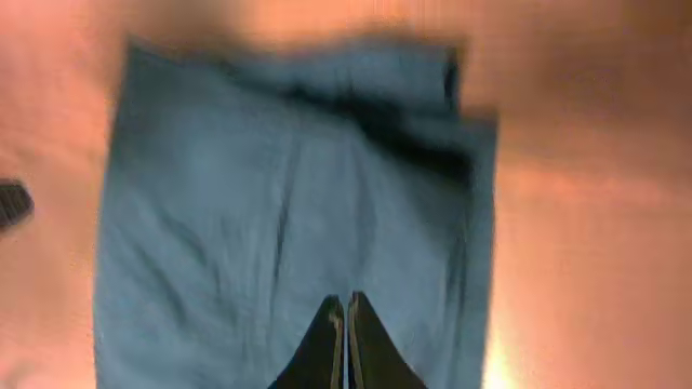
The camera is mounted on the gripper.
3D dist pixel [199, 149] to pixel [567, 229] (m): 0.241
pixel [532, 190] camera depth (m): 0.192
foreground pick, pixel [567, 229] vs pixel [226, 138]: pixel [567, 229]
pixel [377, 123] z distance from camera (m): 0.217
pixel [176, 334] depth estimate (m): 0.269
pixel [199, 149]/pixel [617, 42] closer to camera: pixel [617, 42]
